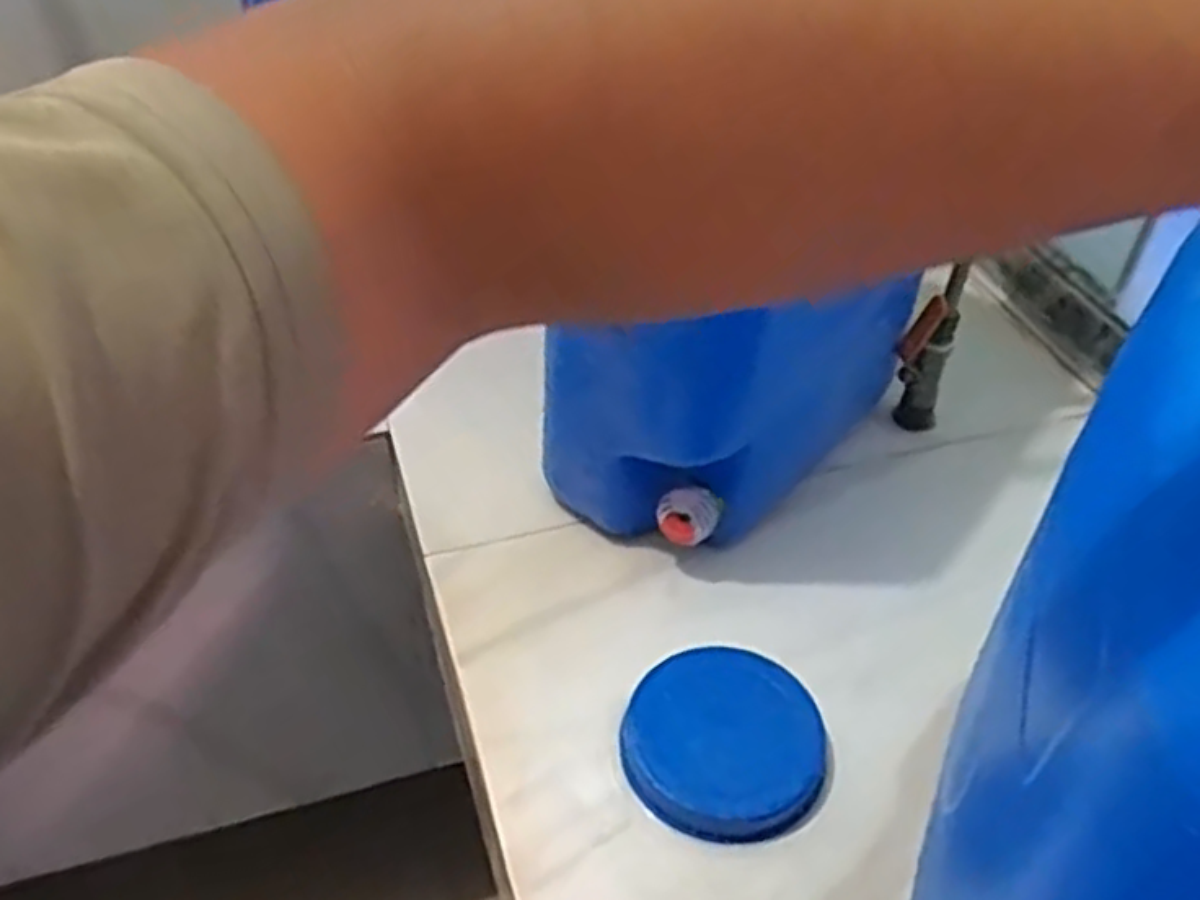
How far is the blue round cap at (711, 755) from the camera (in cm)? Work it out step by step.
Endpoints: (619, 743), (828, 743)
Real span ≈ 12.9 cm
Span in pixels = 828 - 619 = 209 px
Focal length ≈ 1020 px
Depth = focal length × real span / span in pixels = 1020 × 12.9 / 209 = 63.0 cm
